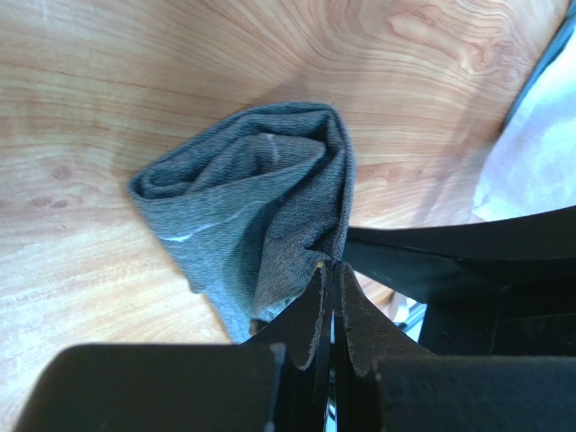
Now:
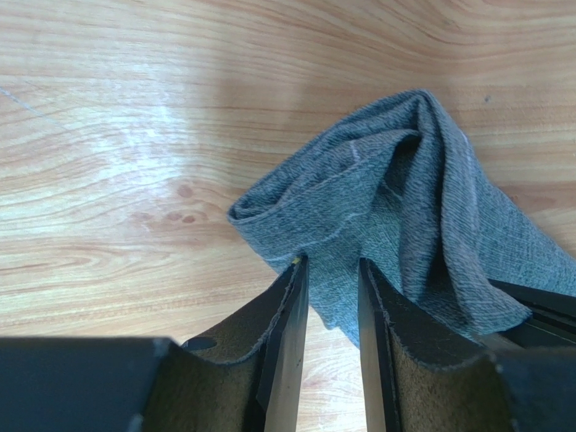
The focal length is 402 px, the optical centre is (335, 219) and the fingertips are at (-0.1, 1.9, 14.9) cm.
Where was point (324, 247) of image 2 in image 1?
[223, 226]
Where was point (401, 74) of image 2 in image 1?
[287, 76]
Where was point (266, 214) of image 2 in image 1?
[188, 197]
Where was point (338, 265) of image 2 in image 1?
[226, 241]
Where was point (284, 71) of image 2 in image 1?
[193, 54]
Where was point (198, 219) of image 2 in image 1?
[71, 203]
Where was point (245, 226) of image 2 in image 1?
[158, 206]
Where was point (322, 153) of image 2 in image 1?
[237, 138]
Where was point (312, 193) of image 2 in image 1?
[241, 185]
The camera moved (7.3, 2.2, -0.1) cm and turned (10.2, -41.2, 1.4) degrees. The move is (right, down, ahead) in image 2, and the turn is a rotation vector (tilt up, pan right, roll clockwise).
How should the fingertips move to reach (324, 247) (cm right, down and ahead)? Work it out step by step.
In image 1: (223, 226)
Lens distortion: small
Corrected for the turn = (223, 226) rotated by (-10.2, 41.2, -1.4) degrees = (531, 304)
Shift in x = 531 − 324 = 207 px
Pixels from centre = 531 − 335 = 196 px
Depth = (focal length × move right − pixels from centre × move ahead) / shift = (402 × 7.3 − 196 × (-0.1)) / 207 = (2934.6 − (-19.6)) / 207 = 2954.2 / 207 = 14.3 cm
Right of the camera = (x − centre x) × depth / focal length = (324 − 335) × 14.3 / 402 = -0.4 cm
Down from the camera = (y − centre y) × depth / focal length = (247 − 219) × 14.3 / 402 = 1.0 cm
Offset = (right, down, depth) − fingertips = (-0.4, 1.0, 14.3) − (-0.1, 1.9, 14.9) = (-0.3, -0.9, -0.6) cm
If I closed now, would that point be between the fingertips? maybe
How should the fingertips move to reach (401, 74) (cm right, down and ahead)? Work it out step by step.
In image 1: (287, 76)
Lens distortion: small
Corrected for the turn = (287, 76) rotated by (-10.2, 41.2, -1.4) degrees = (601, 133)
Shift in x = 601 − 401 = 200 px
Pixels from centre = 601 − 335 = 266 px
Depth = (focal length × move right − pixels from centre × move ahead) / shift = (402 × 7.3 − 266 × (-0.1)) / 200 = (2934.6 − (-26.6)) / 200 = 2961.2 / 200 = 14.8 cm
Right of the camera = (x − centre x) × depth / focal length = (401 − 335) × 14.8 / 402 = 2.4 cm
Down from the camera = (y − centre y) × depth / focal length = (74 − 219) × 14.8 / 402 = -5.3 cm
Offset = (right, down, depth) − fingertips = (2.4, -5.3, 14.8) − (-0.1, 1.9, 14.9) = (2.5, -7.2, -0.1) cm
If I closed now, would that point be between the fingertips? no
